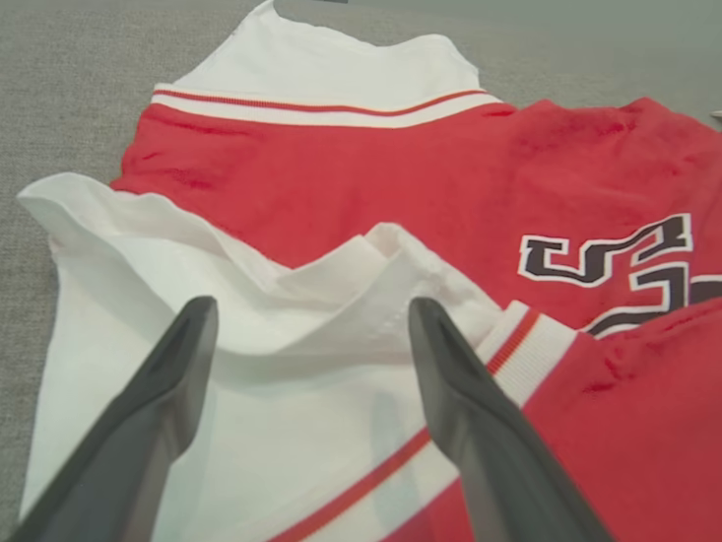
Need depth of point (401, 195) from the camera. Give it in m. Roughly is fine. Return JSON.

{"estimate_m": 0.19}

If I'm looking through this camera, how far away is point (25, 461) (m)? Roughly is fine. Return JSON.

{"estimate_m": 0.10}

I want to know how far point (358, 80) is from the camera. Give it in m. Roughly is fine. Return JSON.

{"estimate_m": 0.23}

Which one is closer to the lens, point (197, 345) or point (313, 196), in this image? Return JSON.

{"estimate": "point (197, 345)"}

